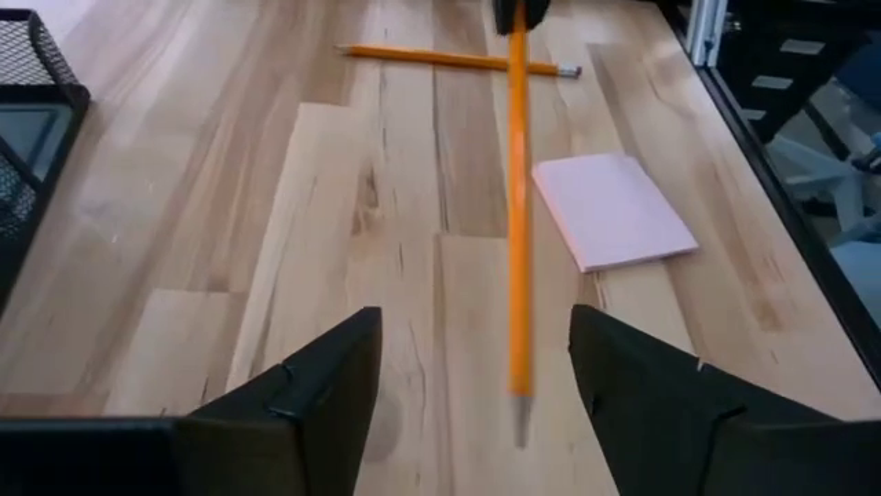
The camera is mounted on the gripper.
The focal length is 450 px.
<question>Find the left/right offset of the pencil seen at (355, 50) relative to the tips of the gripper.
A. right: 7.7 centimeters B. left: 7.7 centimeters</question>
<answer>B</answer>
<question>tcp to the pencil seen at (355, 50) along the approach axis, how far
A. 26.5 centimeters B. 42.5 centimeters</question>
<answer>A</answer>
